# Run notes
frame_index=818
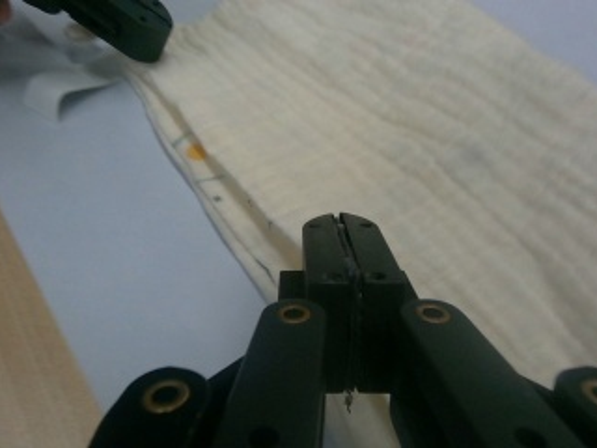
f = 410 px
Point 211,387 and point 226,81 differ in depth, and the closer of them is point 211,387.
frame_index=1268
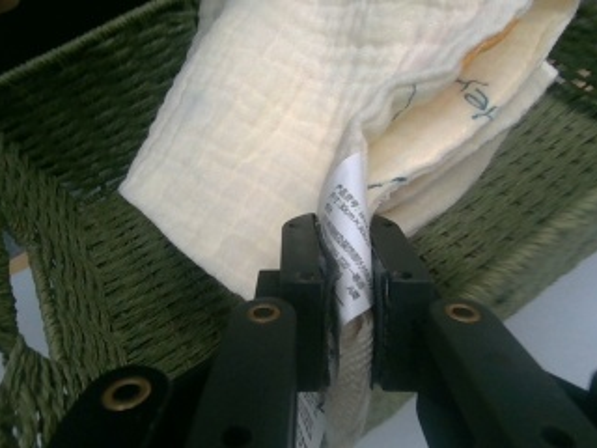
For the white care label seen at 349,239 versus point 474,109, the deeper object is point 474,109.
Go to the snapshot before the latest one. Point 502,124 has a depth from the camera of 0.165 m.
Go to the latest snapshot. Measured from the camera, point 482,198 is 0.270 m away.
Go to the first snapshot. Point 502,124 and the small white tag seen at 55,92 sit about 0.208 m from each other.
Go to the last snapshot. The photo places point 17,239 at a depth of 0.213 m.
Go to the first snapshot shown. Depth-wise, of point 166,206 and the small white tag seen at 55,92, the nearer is point 166,206.
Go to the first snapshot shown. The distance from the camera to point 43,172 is 0.174 m.
